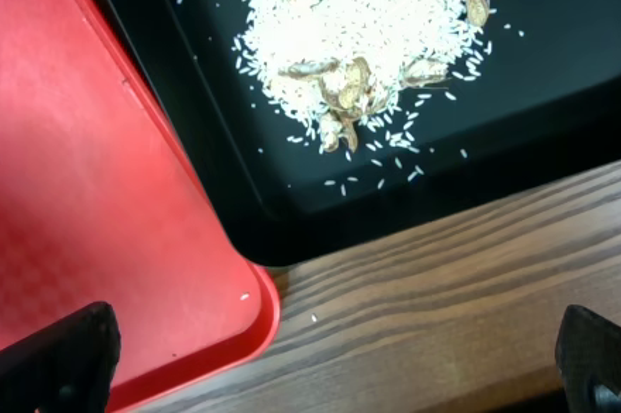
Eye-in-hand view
The photo places the red tray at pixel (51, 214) at a depth of 28.9cm.
In the left-right direction, the red tray is displaced from the claw by 18.3cm left.
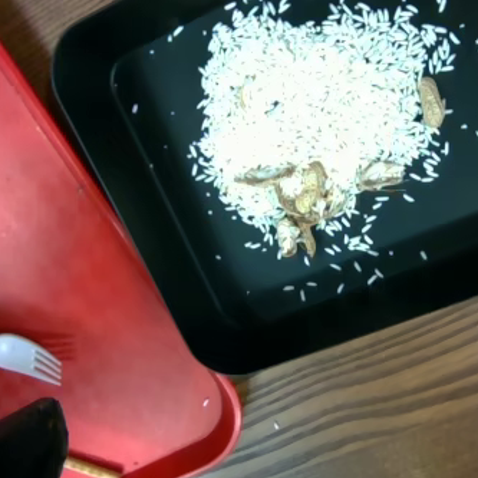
The photo places the white fork at a depth of 29.2cm.
In the left-right direction, the white fork is displaced from the claw by 17.9cm left.
